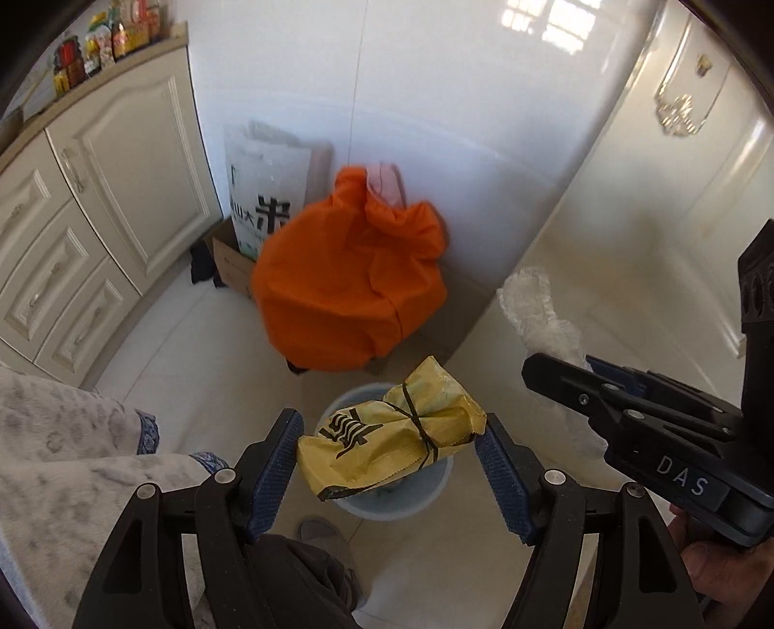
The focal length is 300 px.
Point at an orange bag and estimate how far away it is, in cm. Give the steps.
Pixel: (349, 291)
Edge pixels: (294, 217), (408, 336)
Span in pixels = sqrt((408 - 294)**2 + (336 - 217)**2) = 165 px
True span ~ 27.2 cm
Depth = focal length * true span / span in pixels = 300 * 27.2 / 165 = 49.5 cm
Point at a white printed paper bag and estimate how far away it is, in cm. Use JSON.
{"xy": [261, 194], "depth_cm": 52.0}
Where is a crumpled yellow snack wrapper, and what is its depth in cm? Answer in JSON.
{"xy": [382, 445], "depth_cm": 10.0}
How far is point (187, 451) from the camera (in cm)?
64.9
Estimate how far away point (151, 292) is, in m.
0.764
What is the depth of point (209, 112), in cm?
51.3
